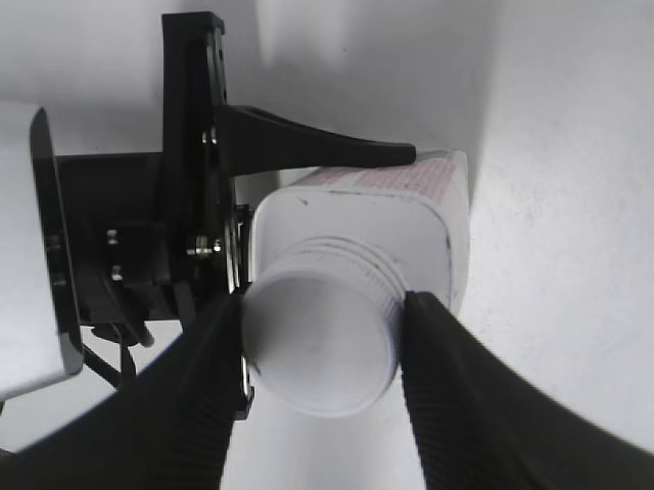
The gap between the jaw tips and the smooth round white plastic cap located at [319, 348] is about 0.2 inches.
